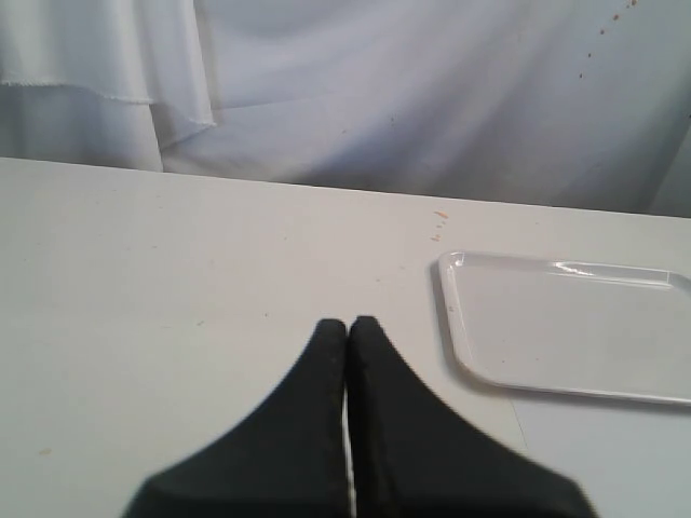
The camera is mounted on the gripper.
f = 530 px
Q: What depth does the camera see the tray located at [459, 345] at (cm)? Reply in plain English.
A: From where the picture was taken, the tray located at [459, 345] is about 43.8 cm away.
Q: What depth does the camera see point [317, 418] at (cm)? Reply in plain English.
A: From where the picture was taken, point [317, 418] is about 7.5 cm away.
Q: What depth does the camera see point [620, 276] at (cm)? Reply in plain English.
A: From where the picture was taken, point [620, 276] is about 56.5 cm away.
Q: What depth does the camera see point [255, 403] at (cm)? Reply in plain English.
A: From where the picture was taken, point [255, 403] is about 37.7 cm away.
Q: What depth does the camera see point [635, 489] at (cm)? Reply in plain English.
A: From where the picture was taken, point [635, 489] is about 33.3 cm away.
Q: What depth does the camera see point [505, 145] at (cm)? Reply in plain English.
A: From where the picture was taken, point [505, 145] is about 89.7 cm away.
